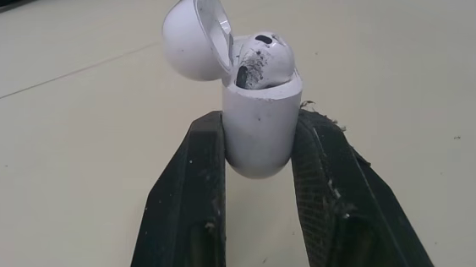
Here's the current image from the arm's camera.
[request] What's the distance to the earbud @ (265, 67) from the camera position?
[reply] 3 inches
